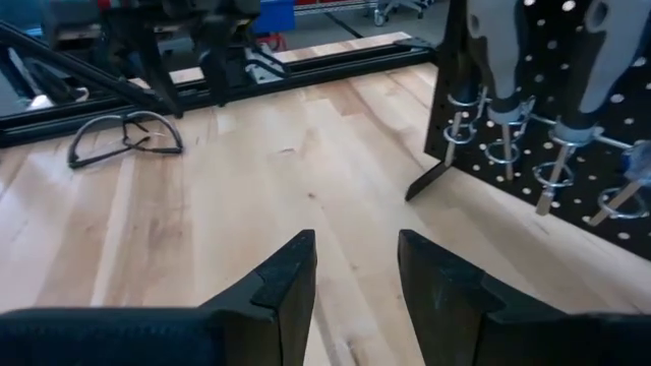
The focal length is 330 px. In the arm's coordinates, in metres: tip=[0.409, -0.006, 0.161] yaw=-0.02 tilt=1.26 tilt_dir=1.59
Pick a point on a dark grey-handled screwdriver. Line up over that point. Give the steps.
Dark grey-handled screwdriver: at (602, 65)
Going straight down, the gripper lands: below the picture
Gap right in the picture ≈ 0.131 m
Gap up in the picture ≈ 0.093 m
Picture right, in the arm's axes = (cos(yaw), sin(yaw)) = (cos(-0.02), sin(-0.02)) = (1.000, -0.020)
Picture up, in the arm's axes = (-sin(yaw), cos(yaw)) = (0.020, 1.000)
Move = gap right × picture right + gap up × picture up = 0.131 × (1.000, -0.020) + 0.093 × (0.020, 1.000) = (0.133, 0.090) m
Target = tip + move = (0.409, -0.006) + (0.133, 0.090) = (0.542, 0.084) m
Length of the move = √(0.133² + 0.090²) = 0.161 m
Lined up before the move (within 0.02 m)? 0.161 ≥ 0.02, so no
